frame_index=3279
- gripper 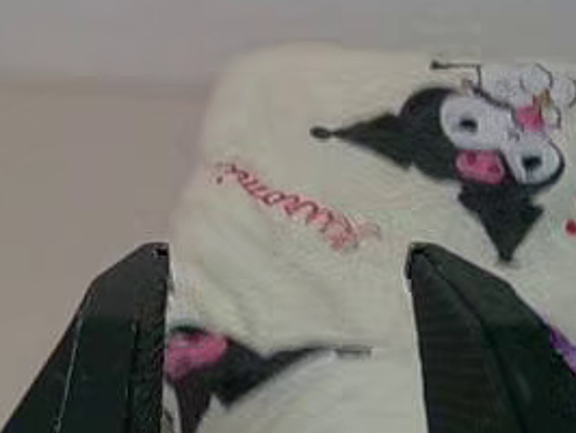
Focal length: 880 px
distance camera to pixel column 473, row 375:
9.0 cm.
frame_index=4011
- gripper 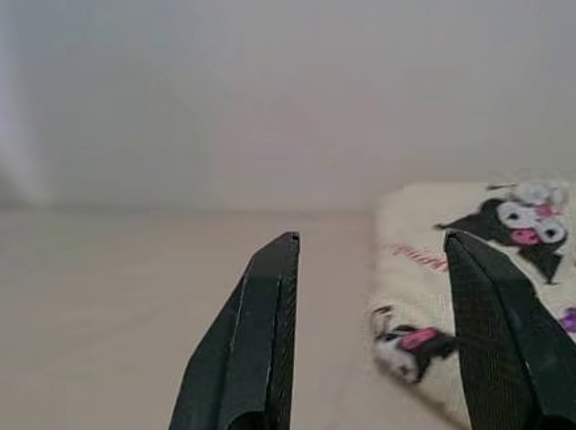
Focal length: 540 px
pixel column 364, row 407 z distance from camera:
63.9 cm.
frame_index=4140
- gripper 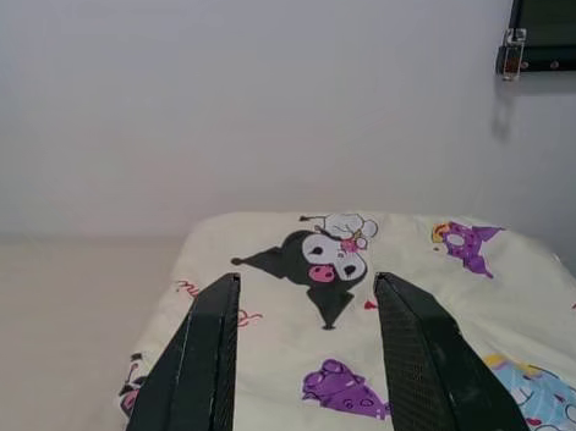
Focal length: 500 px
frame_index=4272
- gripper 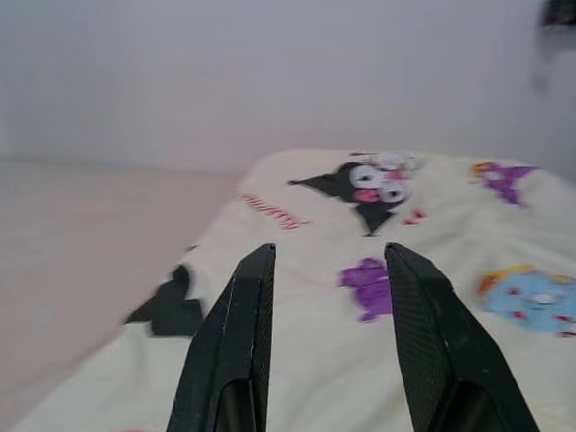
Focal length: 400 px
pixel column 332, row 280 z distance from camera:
48.7 cm.
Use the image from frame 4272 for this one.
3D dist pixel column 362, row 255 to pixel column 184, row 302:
23.5 cm.
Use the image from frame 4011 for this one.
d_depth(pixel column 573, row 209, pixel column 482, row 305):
80.0 cm.
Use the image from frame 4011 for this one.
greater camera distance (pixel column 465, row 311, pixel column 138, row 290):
Pixel column 138, row 290.
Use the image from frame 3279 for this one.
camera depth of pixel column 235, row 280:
60.1 cm.
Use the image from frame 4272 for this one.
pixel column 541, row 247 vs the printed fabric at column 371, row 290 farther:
Pixel column 541, row 247.
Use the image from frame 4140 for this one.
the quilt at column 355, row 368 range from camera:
59.0 cm.
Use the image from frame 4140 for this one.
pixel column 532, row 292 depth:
73.8 cm.
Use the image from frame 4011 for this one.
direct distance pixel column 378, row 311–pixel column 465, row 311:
64.0 cm.
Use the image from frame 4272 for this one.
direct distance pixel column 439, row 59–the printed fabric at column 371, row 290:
56.4 cm.
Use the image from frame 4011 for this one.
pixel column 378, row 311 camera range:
72.4 cm.
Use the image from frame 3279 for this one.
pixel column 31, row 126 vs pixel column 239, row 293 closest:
Pixel column 239, row 293.
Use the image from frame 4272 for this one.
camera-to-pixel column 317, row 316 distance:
42.7 cm.
